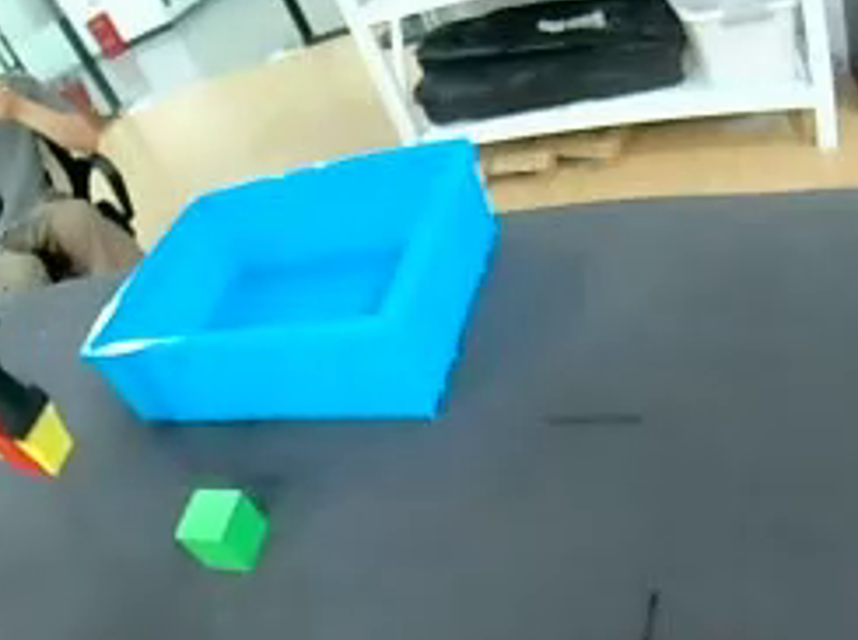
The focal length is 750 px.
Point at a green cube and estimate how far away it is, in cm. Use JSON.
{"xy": [222, 526], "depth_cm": 35.1}
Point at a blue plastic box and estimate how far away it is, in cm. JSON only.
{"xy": [306, 295], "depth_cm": 50.1}
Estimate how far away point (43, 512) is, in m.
0.47
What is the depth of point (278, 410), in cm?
42.0
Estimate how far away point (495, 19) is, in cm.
182.5
